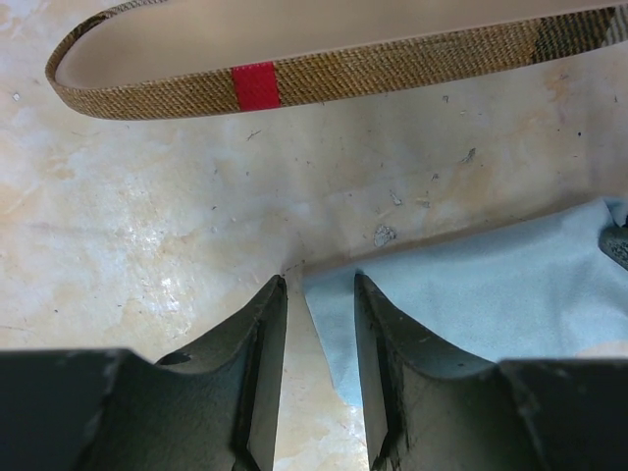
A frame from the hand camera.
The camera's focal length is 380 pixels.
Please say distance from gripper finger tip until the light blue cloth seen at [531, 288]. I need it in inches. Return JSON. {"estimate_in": 3.3}
